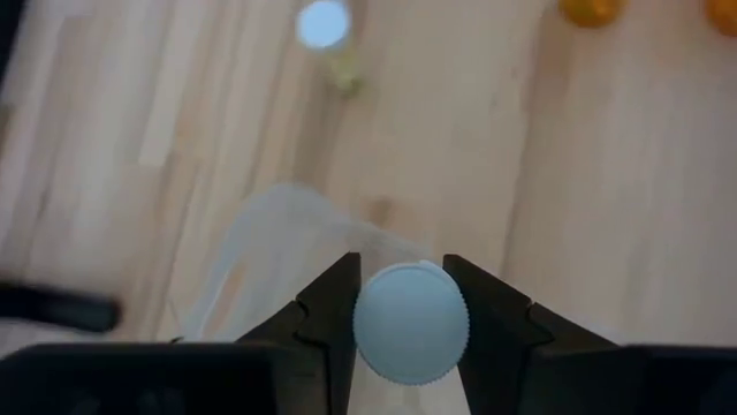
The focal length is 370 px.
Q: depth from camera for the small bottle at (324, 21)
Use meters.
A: 0.184 m.
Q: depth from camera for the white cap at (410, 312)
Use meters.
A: 0.082 m.
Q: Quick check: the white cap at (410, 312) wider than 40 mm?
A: No.
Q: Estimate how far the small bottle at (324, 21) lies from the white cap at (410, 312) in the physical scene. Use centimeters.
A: 15.8 cm.
